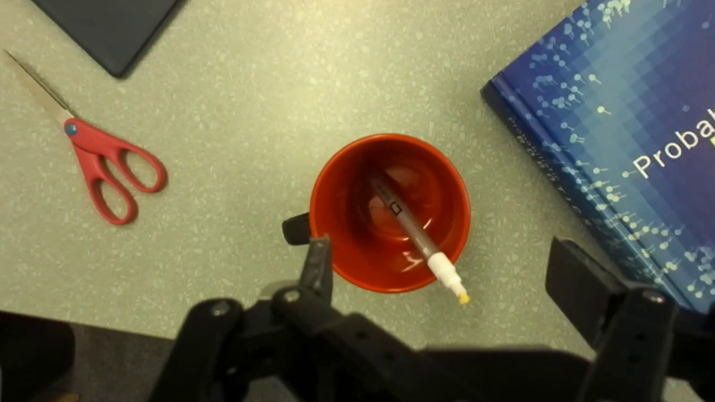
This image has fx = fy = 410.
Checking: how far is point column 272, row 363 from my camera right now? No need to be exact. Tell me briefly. 12 cm, roughly.
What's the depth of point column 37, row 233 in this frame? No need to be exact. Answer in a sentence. Its depth is about 37 cm.
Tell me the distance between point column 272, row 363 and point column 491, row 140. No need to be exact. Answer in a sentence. My estimate is 23 cm.
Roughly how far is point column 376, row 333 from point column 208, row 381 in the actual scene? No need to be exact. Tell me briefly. About 4 cm, straight-line.
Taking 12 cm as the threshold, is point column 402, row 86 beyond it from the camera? yes
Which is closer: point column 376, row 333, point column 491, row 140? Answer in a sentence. The closer one is point column 376, row 333.
